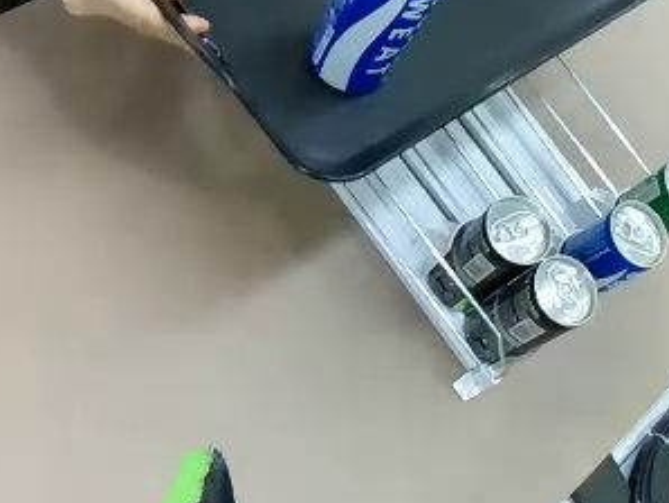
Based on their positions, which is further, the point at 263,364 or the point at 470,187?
the point at 470,187

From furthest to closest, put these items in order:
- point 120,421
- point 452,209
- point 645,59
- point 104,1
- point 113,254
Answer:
point 645,59, point 452,209, point 113,254, point 120,421, point 104,1

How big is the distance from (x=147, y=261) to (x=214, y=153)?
106 millimetres

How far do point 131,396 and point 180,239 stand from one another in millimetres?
126

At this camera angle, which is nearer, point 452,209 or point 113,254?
point 113,254

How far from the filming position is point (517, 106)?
74.5 centimetres

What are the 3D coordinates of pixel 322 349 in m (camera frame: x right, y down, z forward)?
(-0.010, 0.074, 0.612)

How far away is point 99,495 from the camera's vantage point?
1.733ft

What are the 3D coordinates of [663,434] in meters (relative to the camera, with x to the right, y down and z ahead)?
(0.360, 0.204, 0.830)

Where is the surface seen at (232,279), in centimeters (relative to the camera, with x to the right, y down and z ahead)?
(-7.7, 2.1, 61.0)

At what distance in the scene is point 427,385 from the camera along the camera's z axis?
2.054 feet

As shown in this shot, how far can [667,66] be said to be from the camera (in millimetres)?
840

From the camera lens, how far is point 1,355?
21.28 inches

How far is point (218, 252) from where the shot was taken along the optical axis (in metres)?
0.615

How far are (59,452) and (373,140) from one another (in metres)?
0.303

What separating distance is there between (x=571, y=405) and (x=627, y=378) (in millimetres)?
66

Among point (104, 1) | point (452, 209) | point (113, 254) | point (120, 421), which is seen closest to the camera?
point (104, 1)

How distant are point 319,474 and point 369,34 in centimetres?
31.2

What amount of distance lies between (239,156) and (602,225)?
28.9 centimetres

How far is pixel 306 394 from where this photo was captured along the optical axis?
0.597m

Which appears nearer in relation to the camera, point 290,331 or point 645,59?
point 290,331

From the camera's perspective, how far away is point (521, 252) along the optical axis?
542mm

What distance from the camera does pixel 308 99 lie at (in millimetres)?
522
